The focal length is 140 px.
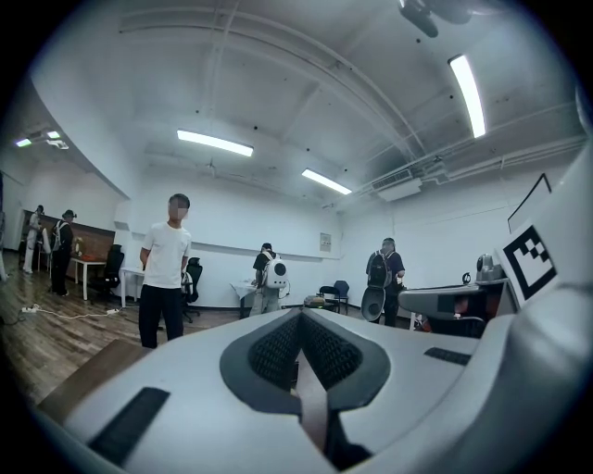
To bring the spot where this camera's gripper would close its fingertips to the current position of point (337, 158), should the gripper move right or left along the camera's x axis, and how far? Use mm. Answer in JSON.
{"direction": "right", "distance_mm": 879}

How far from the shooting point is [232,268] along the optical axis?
330.6cm

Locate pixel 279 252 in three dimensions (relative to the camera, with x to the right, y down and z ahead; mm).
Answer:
(-579, 387, 3914)

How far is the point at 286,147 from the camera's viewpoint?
8.952 feet

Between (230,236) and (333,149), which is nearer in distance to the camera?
(333,149)

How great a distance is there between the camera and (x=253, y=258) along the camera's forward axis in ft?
11.79

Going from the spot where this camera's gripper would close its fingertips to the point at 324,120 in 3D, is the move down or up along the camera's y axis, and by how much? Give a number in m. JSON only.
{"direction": "up", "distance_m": 2.190}

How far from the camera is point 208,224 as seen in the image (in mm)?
3113

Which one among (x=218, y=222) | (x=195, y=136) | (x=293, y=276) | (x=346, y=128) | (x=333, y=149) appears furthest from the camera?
(x=293, y=276)

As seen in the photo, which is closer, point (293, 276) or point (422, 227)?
point (422, 227)

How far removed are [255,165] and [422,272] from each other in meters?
4.80

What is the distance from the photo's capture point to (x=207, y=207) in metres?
3.14

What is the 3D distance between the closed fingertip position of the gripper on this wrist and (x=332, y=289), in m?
3.31

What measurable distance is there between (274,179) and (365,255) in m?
3.51

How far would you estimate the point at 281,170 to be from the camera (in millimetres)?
3427

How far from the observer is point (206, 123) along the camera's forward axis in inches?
75.24

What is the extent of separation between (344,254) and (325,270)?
0.89m

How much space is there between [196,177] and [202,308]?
3.36 metres

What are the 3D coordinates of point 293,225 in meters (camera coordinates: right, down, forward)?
(-0.200, -0.400, 4.212)

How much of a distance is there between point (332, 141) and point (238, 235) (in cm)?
311.1

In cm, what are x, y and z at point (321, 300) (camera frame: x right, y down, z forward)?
(42.4, 124.4, 266.6)

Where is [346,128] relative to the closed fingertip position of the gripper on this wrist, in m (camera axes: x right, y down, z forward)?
(0.861, -2.140, 2.063)

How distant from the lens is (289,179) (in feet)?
12.31

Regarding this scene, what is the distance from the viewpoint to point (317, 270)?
4436mm

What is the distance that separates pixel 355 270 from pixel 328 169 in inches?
122.90

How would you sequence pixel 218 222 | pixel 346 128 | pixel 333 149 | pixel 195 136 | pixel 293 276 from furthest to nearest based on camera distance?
pixel 293 276 → pixel 218 222 → pixel 333 149 → pixel 346 128 → pixel 195 136
